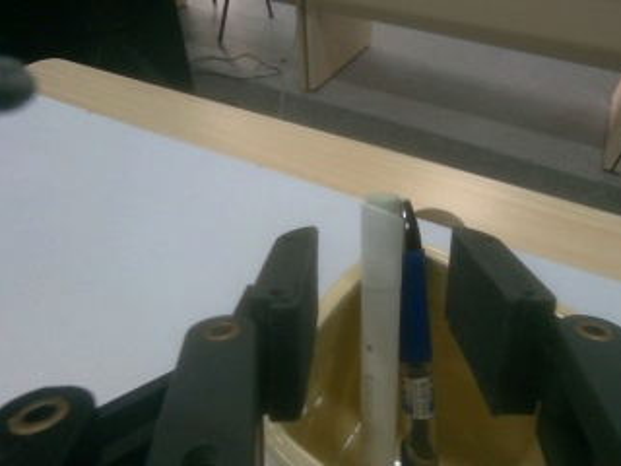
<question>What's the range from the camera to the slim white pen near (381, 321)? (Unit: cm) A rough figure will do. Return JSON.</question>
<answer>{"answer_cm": 13}</answer>
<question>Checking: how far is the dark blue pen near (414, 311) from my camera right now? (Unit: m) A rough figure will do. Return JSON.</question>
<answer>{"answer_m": 0.12}</answer>
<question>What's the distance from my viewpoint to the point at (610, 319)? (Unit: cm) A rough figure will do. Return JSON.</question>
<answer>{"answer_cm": 24}</answer>
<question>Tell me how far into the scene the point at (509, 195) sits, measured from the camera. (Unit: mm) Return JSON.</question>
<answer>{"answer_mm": 354}</answer>
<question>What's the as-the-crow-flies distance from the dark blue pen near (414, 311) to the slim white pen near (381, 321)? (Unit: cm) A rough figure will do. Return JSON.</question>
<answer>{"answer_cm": 1}</answer>
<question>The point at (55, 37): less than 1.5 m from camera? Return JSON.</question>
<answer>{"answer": true}</answer>
